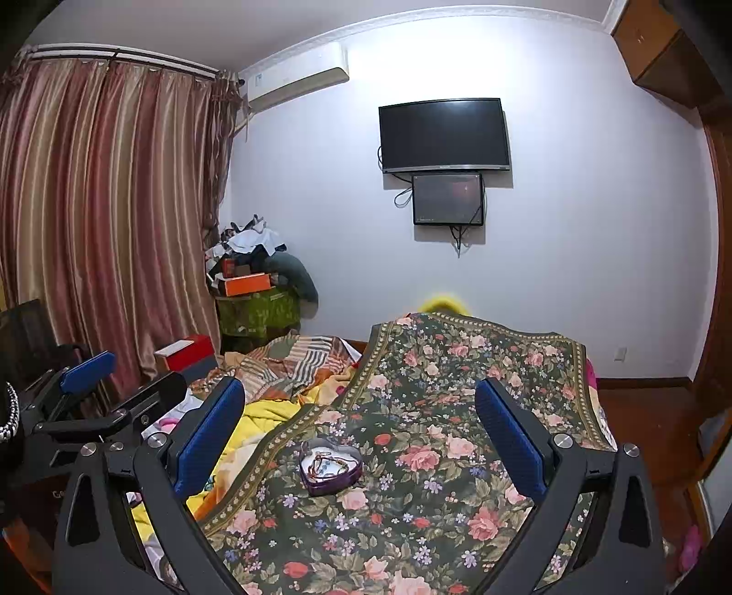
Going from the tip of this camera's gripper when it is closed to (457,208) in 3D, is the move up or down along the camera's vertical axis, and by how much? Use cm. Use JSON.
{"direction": "up", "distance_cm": 54.2}

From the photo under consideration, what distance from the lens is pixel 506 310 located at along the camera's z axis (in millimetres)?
1488

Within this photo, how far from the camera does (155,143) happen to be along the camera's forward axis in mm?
1341

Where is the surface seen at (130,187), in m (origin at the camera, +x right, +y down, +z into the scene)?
(-1.445, -0.734, 1.266)

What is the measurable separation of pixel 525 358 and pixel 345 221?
1.365 m

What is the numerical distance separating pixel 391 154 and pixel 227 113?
4.884ft

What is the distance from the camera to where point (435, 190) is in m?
1.421

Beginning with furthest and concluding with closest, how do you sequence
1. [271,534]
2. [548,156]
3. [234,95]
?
[234,95] → [548,156] → [271,534]

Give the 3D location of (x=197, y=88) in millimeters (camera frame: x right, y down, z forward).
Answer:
(-1293, -1744, 1522)

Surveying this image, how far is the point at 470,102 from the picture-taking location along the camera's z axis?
1192 millimetres

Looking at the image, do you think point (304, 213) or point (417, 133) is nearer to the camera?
point (417, 133)

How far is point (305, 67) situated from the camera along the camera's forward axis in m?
1.431

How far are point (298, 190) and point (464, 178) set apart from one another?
1.116m

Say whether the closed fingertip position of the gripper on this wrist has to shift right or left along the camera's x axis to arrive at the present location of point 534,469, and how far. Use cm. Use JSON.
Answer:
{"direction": "right", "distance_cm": 5.1}

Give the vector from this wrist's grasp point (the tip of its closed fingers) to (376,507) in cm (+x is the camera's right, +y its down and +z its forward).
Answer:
(2.7, 25.9, 20.0)

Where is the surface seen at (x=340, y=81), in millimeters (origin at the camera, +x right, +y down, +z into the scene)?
(-112, -1522, 1507)

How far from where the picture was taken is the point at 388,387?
0.726 m

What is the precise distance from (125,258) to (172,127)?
100.4cm

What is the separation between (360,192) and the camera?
5.503 feet

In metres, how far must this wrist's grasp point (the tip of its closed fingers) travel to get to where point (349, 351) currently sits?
1.108

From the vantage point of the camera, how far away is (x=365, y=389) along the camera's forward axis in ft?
2.368

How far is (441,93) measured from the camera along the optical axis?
1295 millimetres

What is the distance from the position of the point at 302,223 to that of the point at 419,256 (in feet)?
2.762

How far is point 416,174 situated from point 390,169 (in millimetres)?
158

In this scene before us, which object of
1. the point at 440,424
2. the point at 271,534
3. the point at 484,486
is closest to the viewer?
the point at 271,534

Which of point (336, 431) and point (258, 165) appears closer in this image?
point (336, 431)
